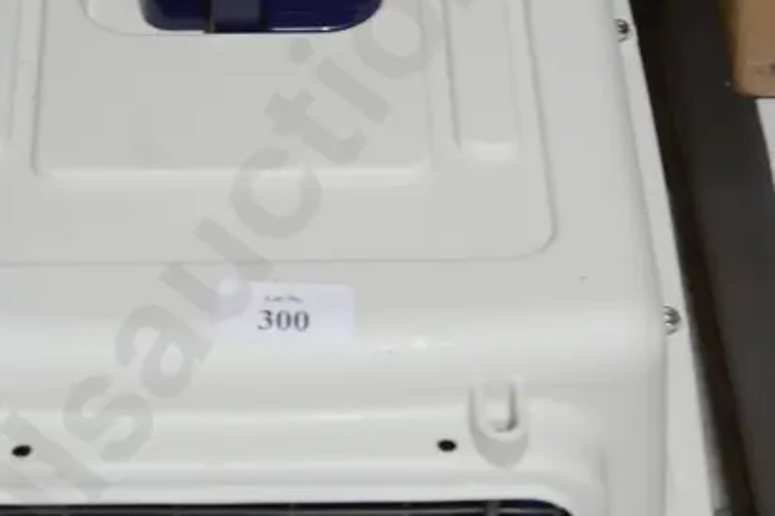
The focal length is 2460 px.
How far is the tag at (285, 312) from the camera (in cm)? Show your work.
Opposite edges: (222, 312), (354, 312)
True span: about 3.8 cm
Span in the image = 354 - 222 = 132 px
Distance = focal length * true span / span in the image = 2460 * 3.8 / 132 = 70.8 cm
